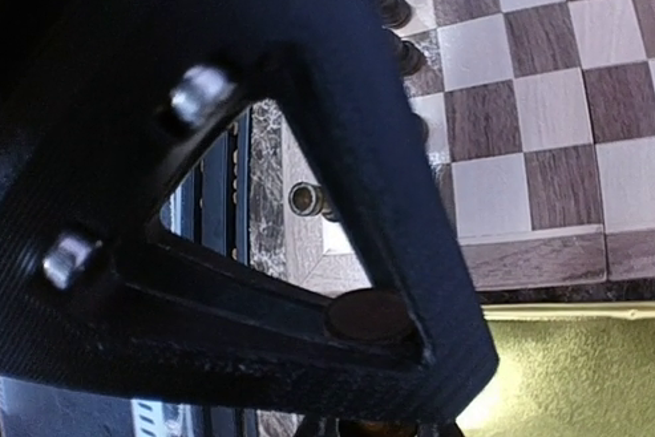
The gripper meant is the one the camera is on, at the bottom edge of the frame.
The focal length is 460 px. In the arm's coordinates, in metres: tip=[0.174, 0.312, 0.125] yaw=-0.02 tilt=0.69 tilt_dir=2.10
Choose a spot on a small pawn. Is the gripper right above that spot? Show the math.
Small pawn: at (395, 11)
Going straight down, the gripper lands at: (377, 419)
Gap right in the picture ≈ -0.025 m (measured parallel to the ground, though from here the point appears right of the landing spot)
Gap up in the picture ≈ 0.143 m
Picture right, in the arm's axes = (cos(yaw), sin(yaw)) = (cos(-0.02), sin(-0.02)) = (1.000, -0.020)
Picture up, in the arm's axes = (-sin(yaw), cos(yaw)) = (0.020, 1.000)
Move = gap right × picture right + gap up × picture up = -0.025 × (1.000, -0.020) + 0.143 × (0.020, 1.000) = (-0.022, 0.143) m
New position = tip + move = (0.174, 0.312) + (-0.022, 0.143) = (0.152, 0.455) m
Length of the move = √((-0.022)² + 0.143²) = 0.145 m
Lined up (within 0.02 m)? 0.145 ≥ 0.02, so no
